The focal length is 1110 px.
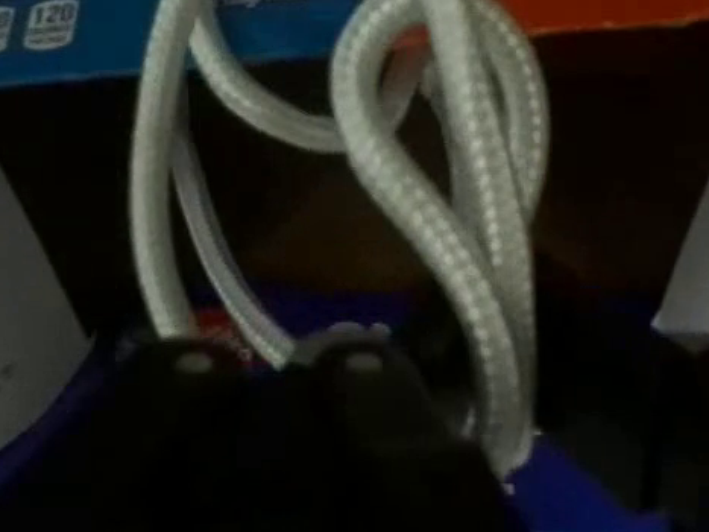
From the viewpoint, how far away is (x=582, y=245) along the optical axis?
39.0 cm

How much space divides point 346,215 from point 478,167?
264mm

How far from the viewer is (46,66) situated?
21.8cm

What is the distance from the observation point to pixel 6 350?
32.8 cm

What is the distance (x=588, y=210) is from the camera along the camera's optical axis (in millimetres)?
399

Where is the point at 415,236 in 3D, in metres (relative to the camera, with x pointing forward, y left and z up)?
(0.146, -0.008, 0.004)

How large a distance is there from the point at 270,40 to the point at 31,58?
0.171 ft

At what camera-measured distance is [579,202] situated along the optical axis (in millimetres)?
402

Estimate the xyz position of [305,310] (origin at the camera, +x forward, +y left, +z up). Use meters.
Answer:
(0.385, 0.017, -0.015)

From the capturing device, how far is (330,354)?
0.129 m

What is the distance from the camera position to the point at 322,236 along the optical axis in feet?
1.326

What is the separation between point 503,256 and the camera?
0.146m

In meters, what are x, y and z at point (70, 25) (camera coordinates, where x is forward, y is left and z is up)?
(0.223, 0.059, 0.050)

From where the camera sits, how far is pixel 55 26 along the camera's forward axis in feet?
0.734
